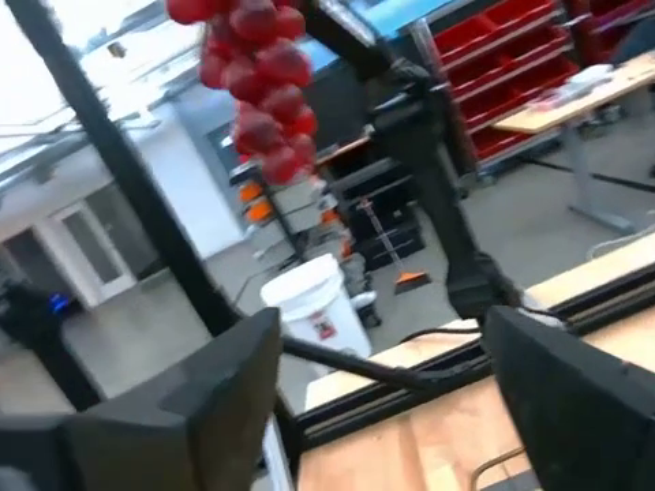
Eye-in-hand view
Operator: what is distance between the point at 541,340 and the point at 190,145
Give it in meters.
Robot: 5.405
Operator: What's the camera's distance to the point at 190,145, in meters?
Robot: 5.109
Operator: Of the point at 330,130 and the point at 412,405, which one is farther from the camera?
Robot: point at 330,130
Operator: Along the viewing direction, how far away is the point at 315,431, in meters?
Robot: 0.691
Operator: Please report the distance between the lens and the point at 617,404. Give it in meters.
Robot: 0.061
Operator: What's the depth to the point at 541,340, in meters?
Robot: 0.082
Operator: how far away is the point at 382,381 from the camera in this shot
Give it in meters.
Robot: 0.653
